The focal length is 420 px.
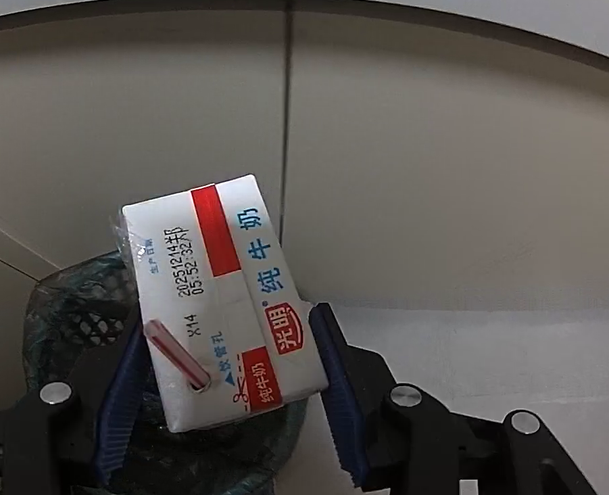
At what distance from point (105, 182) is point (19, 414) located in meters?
0.333

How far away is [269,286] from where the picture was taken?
10.4cm

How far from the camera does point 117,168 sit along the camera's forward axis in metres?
0.322

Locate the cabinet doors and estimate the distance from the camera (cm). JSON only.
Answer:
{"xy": [427, 178], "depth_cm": 31.3}

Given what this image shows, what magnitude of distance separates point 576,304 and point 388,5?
32.97 inches

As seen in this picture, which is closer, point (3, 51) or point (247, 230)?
point (247, 230)

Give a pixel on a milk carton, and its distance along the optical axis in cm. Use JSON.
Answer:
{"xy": [225, 299], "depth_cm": 10.1}

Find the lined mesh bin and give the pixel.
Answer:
(84, 312)

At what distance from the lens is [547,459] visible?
0.061 metres

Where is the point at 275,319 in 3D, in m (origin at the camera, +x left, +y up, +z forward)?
(0.007, -0.018, 0.101)

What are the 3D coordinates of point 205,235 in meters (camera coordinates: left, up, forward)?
(0.026, 0.003, 0.106)

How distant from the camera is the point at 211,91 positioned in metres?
0.229

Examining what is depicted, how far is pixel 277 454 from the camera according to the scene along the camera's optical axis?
1.106 feet

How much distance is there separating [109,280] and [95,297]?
2.3 cm

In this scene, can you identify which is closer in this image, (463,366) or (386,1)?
(386,1)

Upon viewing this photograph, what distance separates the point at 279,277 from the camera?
0.105 metres

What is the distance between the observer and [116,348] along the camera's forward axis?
0.088 metres

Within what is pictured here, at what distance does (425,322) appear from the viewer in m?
0.896

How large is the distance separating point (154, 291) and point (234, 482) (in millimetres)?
305

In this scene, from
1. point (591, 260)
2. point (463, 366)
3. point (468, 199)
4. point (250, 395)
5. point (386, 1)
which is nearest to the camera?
point (250, 395)
